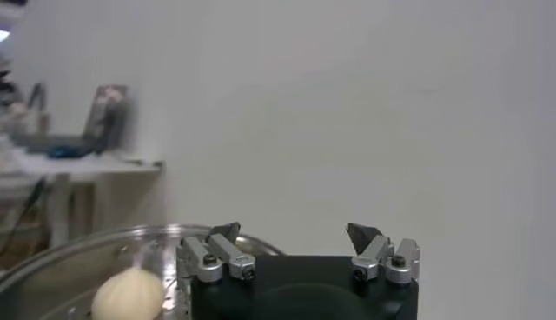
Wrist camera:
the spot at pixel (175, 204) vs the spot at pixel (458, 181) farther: the spot at pixel (175, 204)
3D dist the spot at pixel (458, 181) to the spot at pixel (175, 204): 0.775 meters
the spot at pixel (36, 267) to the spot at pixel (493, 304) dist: 0.533 meters
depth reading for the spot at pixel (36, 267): 0.306 meters
